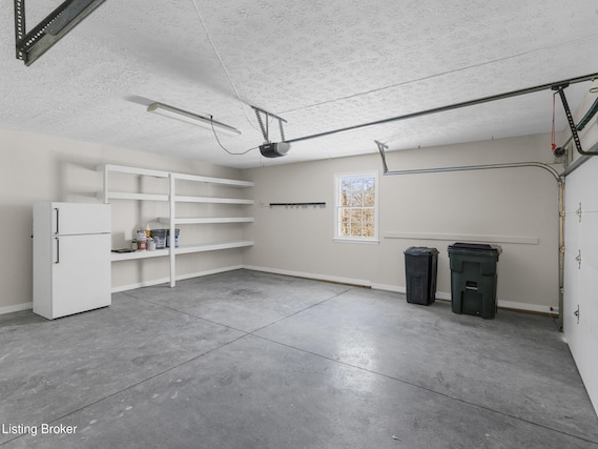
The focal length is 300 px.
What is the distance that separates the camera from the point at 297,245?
22.5 feet

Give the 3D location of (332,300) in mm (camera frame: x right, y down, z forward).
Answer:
(565, 1271, 4994)

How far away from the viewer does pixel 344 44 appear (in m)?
2.15

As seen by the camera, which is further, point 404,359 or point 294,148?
point 294,148

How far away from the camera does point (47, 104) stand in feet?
10.8

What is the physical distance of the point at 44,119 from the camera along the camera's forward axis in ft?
12.5

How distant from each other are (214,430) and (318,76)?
2846 millimetres

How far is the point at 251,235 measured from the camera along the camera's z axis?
25.3 feet

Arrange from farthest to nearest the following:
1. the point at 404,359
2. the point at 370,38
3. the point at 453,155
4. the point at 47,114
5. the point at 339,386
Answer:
the point at 453,155 > the point at 47,114 > the point at 404,359 > the point at 339,386 > the point at 370,38

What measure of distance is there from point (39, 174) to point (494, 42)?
592 centimetres

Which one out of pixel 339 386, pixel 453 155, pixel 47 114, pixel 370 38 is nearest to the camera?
pixel 370 38

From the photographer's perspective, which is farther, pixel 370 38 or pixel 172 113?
pixel 172 113

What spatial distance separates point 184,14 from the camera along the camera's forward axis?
179 cm

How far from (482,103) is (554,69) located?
76cm

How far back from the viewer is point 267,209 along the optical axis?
24.3ft

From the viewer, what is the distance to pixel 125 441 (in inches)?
72.5

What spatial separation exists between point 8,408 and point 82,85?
2744 mm

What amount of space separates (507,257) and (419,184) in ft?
5.73

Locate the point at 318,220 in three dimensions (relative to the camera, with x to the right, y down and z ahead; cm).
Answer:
(44, -9, 655)

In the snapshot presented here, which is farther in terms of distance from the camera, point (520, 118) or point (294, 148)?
point (294, 148)

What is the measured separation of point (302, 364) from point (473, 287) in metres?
2.82

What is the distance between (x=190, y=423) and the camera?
201 cm

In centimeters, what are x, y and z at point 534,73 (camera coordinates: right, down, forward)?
(200, -129, 254)
